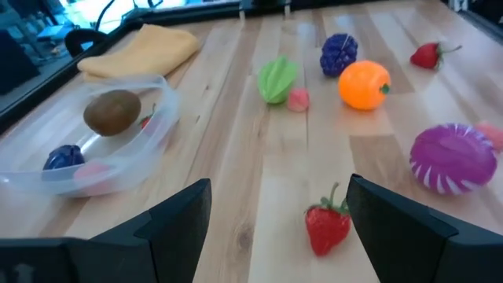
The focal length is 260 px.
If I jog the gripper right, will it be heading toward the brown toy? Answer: No.
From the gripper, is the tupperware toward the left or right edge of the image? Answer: Left.
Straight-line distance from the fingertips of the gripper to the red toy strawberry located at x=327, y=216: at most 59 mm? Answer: No.
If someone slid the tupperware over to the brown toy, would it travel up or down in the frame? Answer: Up.
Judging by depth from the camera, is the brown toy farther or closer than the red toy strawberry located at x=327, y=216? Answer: Farther.
